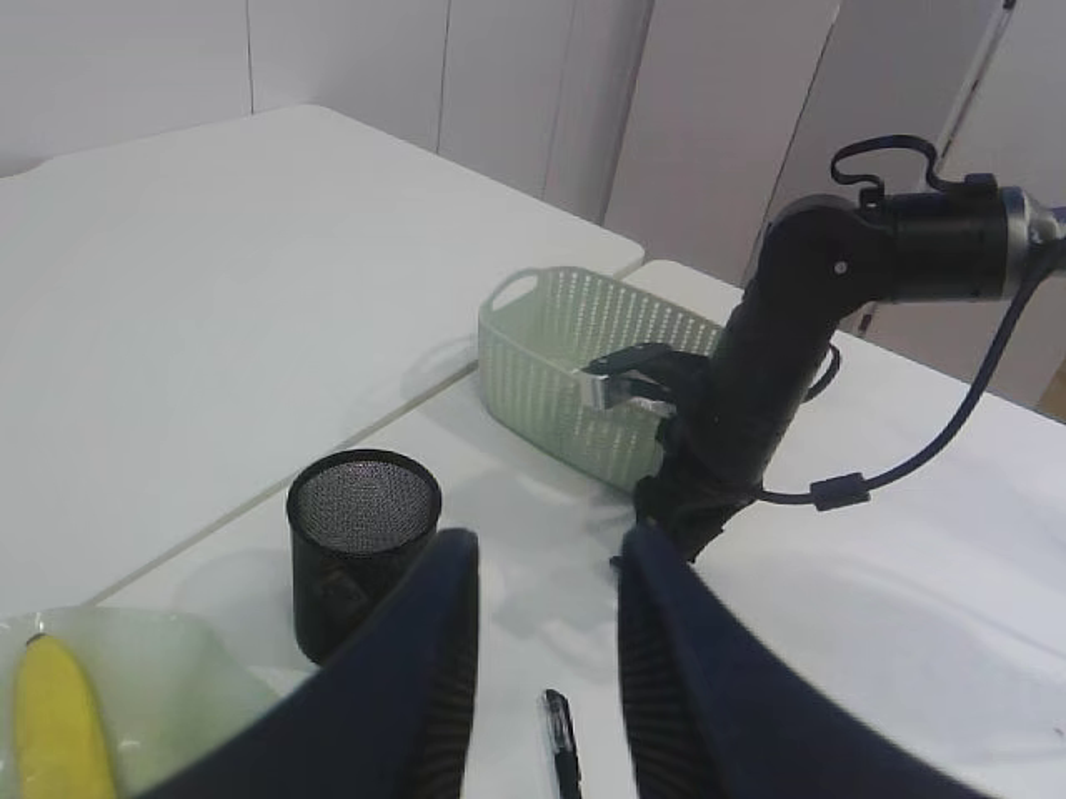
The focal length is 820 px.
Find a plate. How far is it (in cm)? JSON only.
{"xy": [185, 718], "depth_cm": 42.1}
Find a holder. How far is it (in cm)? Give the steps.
Position in the image: (362, 540)
Endpoints: (294, 596), (406, 456)
Span in the image = √((406 − 294)² + (596 − 456)²) = 179 px
True span ≈ 10.0 cm
Distance = focal length × true span ÷ span in the image = 820 × 10.0 ÷ 179 = 45.8 cm
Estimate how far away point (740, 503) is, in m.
0.516
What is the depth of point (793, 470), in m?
0.699
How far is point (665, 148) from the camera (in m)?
2.075
